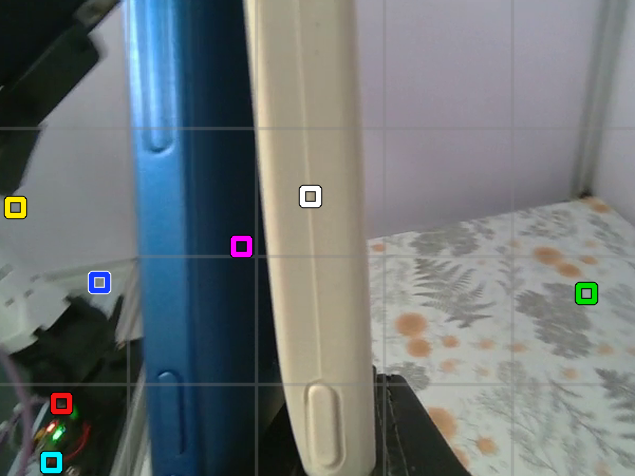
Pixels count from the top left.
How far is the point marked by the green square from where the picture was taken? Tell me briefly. That's 57.4 centimetres.
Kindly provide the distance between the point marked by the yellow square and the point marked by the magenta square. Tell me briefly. Somewhere around 83.2 centimetres.
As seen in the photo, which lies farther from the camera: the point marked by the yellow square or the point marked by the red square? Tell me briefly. It's the point marked by the yellow square.
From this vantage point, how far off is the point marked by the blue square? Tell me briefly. The depth is 78.7 centimetres.
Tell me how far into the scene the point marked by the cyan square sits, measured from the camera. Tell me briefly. About 50.0 centimetres.
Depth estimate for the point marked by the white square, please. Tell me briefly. Approximately 5.0 centimetres.
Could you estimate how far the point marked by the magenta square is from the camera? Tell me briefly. Roughly 6.8 centimetres from the viewpoint.
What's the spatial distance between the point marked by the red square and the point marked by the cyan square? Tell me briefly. They're about 6.0 centimetres apart.
